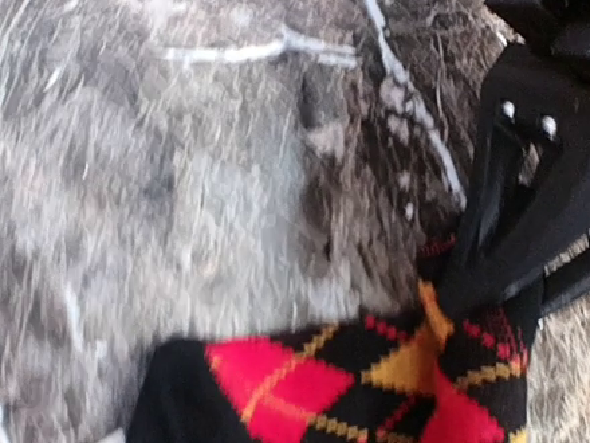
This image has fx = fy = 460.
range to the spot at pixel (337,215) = 145 millimeters.
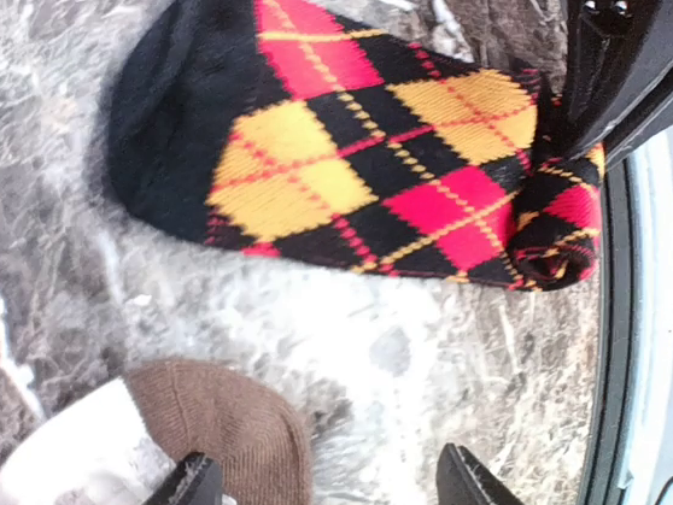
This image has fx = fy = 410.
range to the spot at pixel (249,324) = 103 millimeters.
